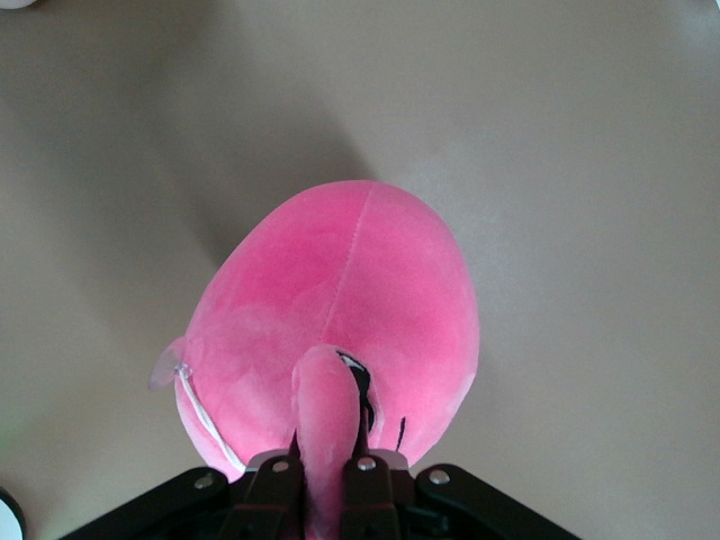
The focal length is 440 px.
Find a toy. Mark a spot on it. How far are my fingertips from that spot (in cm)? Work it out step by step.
Where the fingertips would meet: at (333, 430), depth ≈ 16.4 cm
Toy: at (341, 306), depth ≈ 18.2 cm
Forward = object depth - fingertip depth = 18.2 - 16.4 = 1.8 cm
Right of the fingertips ≈ 0.2 cm
Down from the fingertips ≈ -4.5 cm
Total distance = sqrt(forward^2 + right^2 + down^2) = sqrt(1.8^2 + 0.2^2 + (-4.5)^2) = 4.9 cm
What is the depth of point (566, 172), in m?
0.440
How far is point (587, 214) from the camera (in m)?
0.447
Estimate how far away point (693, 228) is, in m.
0.445
